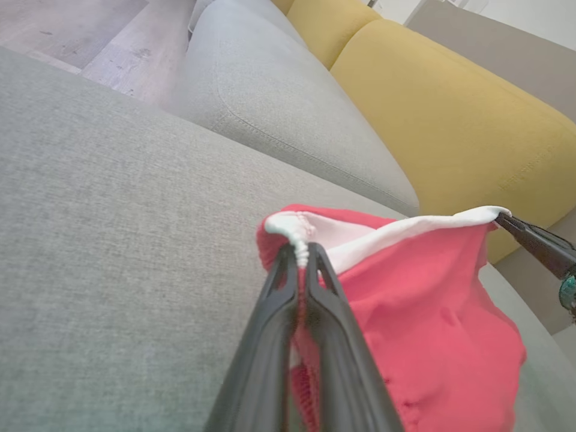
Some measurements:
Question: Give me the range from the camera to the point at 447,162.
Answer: 74.2 centimetres

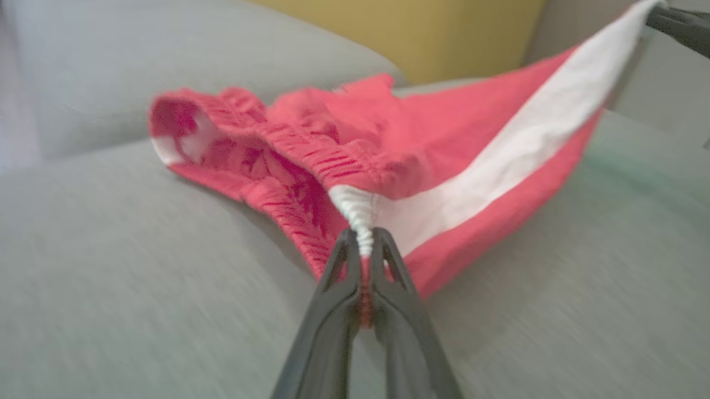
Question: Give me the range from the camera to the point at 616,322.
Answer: 16.4 centimetres

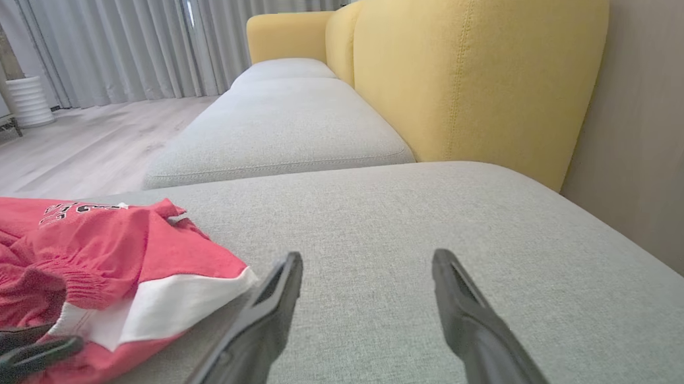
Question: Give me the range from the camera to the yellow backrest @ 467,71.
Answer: 57.7 centimetres

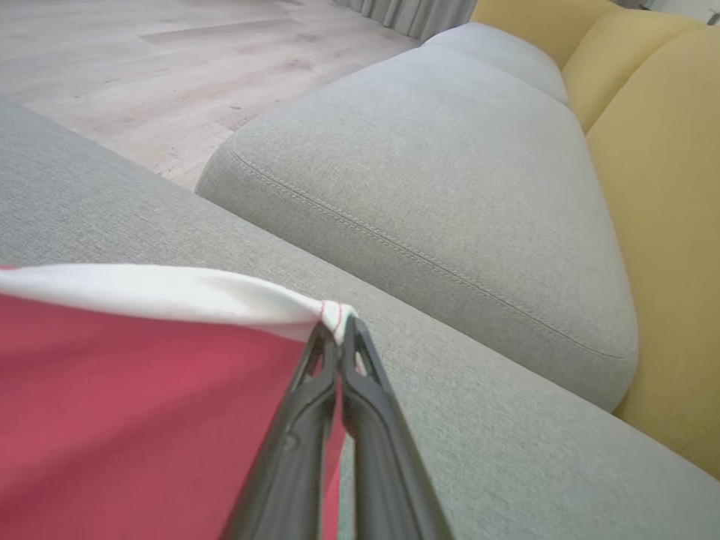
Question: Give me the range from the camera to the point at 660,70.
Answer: 92.8 centimetres

